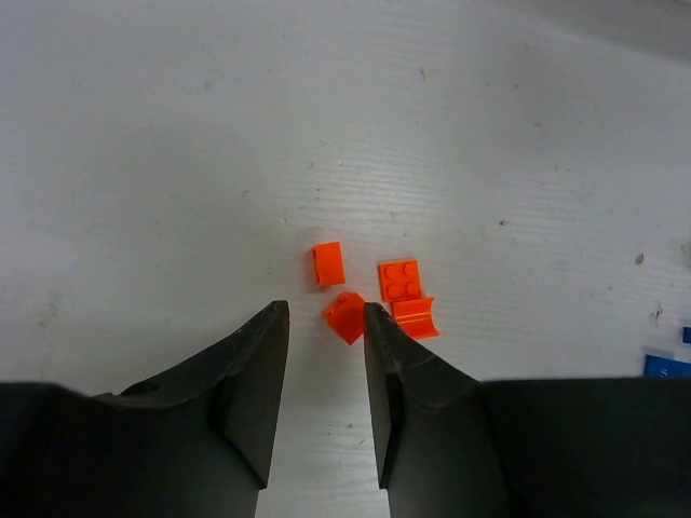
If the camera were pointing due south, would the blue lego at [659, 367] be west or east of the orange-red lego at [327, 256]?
West
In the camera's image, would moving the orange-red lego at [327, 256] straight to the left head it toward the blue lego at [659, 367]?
No
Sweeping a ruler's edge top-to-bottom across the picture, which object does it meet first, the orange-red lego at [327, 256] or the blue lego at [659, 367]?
The orange-red lego
